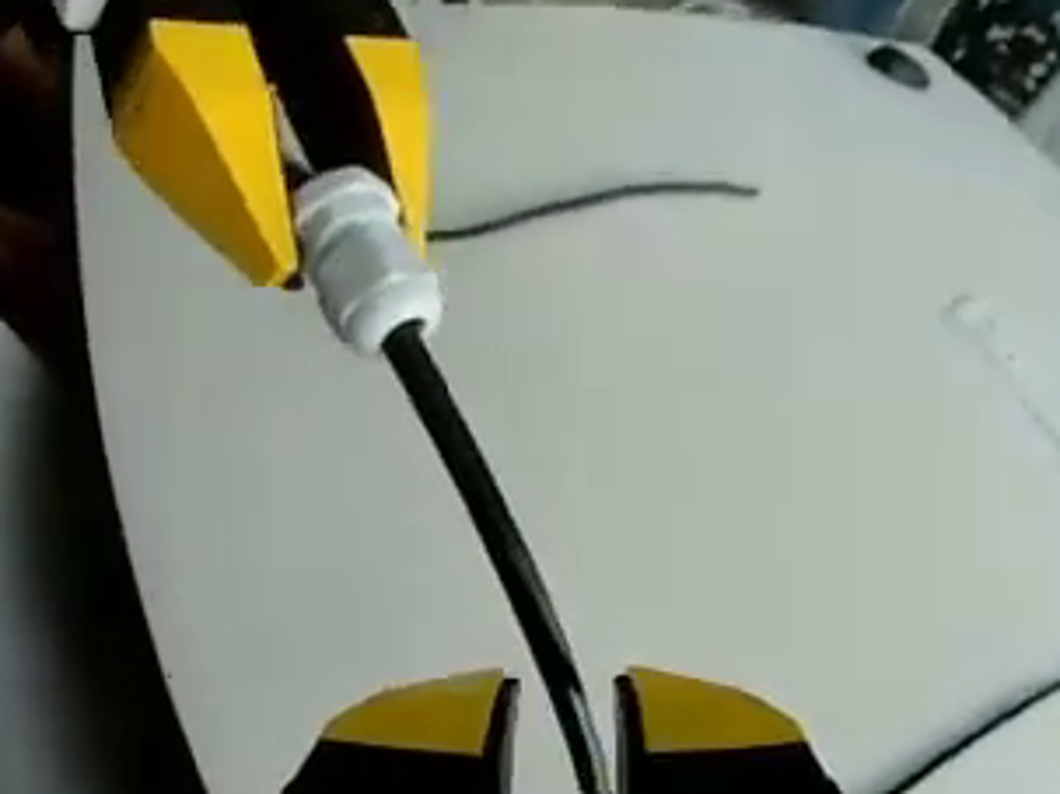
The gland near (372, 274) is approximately 2 cm in width.
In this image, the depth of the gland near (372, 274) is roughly 11 cm.
